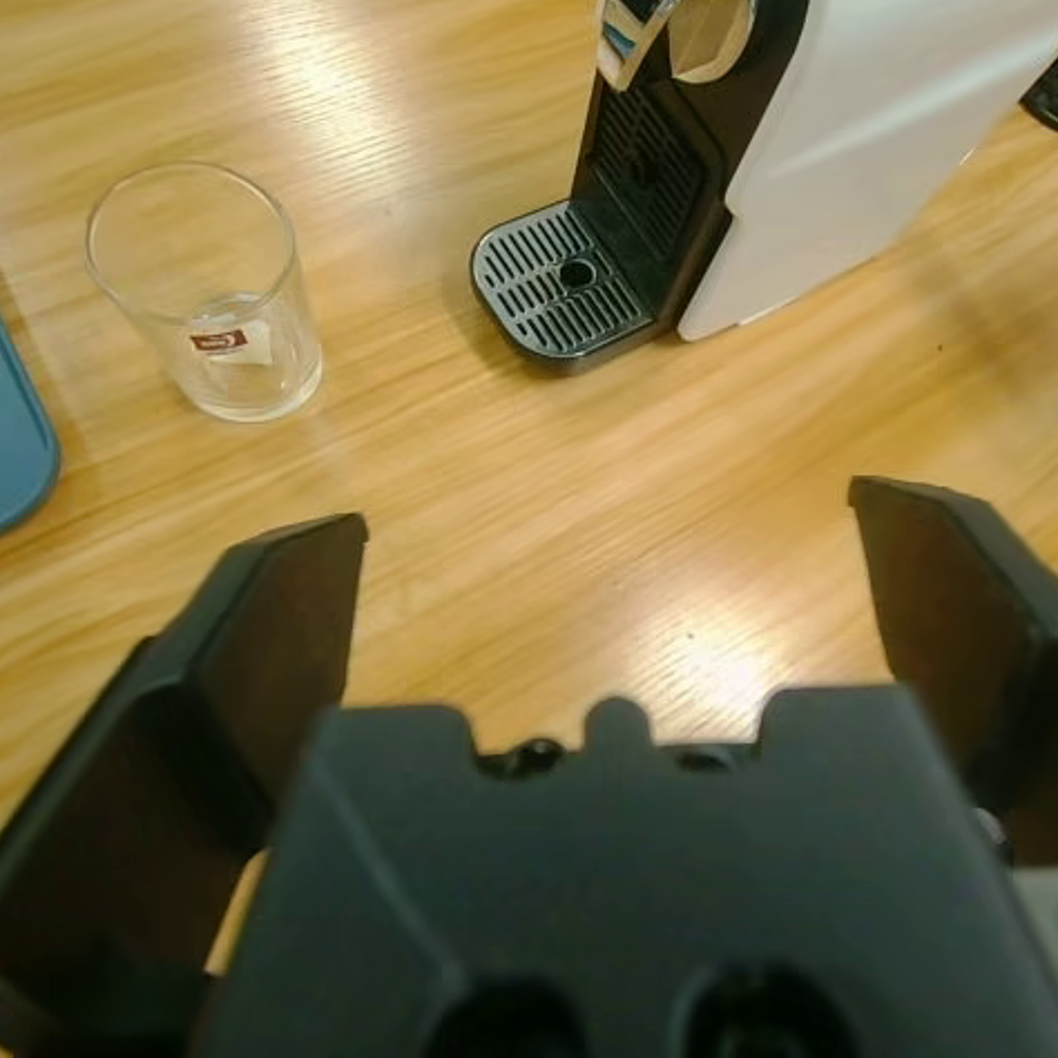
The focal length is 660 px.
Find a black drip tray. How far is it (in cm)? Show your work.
Location: (547, 277)
Opposite edges: (509, 221), (597, 353)
Apparent size = sqrt((597 - 509)^2 + (353 - 221)^2) = 159 px
Real size: about 8.5 cm
Distance from the camera = focal length * real size / apparent size = 660 * 8.5 / 159 = 35.3 cm
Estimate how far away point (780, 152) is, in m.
0.251
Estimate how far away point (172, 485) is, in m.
0.299
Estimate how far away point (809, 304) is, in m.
0.413
